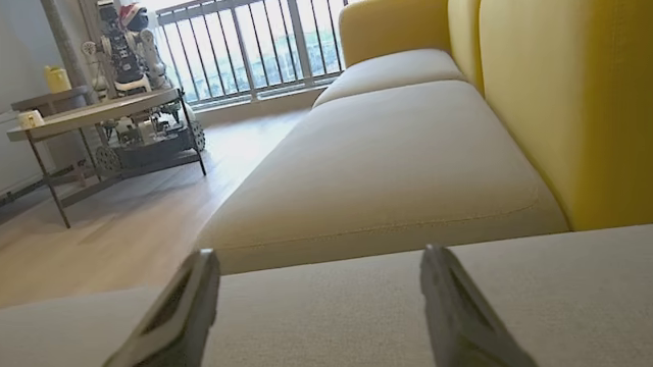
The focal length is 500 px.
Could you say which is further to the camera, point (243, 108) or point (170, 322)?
point (243, 108)

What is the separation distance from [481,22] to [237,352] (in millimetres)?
1412

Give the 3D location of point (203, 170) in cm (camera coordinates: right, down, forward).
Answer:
(-66.5, -6.6, 271.5)

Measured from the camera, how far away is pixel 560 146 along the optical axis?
0.718 metres

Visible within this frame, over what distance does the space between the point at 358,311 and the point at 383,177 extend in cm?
42.6

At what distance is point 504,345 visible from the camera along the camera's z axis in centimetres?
8.0

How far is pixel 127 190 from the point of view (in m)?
2.704

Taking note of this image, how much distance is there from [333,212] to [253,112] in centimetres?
360.0

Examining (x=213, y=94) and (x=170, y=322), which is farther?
(x=213, y=94)

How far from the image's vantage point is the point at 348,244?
709mm

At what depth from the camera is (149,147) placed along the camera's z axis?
3090 millimetres

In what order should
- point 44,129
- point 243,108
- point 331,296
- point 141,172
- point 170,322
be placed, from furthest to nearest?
point 243,108, point 141,172, point 44,129, point 331,296, point 170,322

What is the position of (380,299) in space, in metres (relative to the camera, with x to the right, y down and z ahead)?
(0.045, 0.099, 0.424)

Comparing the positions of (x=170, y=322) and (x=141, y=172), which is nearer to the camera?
(x=170, y=322)

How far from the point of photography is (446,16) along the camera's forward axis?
280.2 cm

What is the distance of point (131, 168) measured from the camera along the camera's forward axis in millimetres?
3034

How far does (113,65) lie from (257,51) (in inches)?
57.22

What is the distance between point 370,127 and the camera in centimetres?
116.7

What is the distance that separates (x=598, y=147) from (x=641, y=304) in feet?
1.044

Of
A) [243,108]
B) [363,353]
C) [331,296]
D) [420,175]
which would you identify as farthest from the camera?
[243,108]

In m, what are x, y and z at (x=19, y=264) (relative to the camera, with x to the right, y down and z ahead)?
(-1.210, 0.320, 1.921)

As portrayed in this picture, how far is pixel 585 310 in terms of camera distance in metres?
0.356

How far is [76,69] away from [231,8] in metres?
1.342
